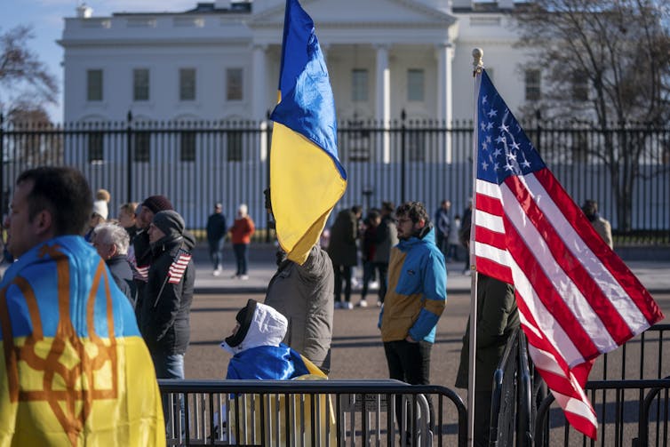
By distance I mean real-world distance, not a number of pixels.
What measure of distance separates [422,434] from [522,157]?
1.33 m

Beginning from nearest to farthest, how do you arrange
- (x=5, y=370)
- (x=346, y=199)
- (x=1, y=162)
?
(x=5, y=370) → (x=1, y=162) → (x=346, y=199)

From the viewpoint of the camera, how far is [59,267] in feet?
18.3

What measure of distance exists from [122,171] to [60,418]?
49749 millimetres

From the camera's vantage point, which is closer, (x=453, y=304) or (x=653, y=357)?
(x=653, y=357)

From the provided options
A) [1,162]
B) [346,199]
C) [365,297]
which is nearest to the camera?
[365,297]

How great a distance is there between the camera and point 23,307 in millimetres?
5473

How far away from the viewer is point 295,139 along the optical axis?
10.6m

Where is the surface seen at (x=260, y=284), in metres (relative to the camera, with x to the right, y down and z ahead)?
(-1.38, 1.14, 36.72)

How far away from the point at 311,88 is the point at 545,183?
243 centimetres

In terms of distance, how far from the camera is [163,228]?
13.3 meters

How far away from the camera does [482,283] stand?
485 inches

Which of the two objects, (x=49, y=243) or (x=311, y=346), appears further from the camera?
(x=311, y=346)

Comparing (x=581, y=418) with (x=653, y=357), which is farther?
(x=653, y=357)

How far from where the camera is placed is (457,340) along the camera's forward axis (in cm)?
2295

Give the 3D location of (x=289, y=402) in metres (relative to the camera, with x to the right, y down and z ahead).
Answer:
(-0.20, 0.79, 8.73)

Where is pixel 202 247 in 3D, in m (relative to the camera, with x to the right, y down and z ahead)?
(-3.20, 0.58, 47.66)

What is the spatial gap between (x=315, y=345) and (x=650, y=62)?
168 ft

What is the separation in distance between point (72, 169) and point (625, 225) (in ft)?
157

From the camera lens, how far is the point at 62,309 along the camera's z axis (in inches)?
219

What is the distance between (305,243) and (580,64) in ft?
201

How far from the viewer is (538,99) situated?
79562mm

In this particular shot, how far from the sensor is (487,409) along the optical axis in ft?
39.2
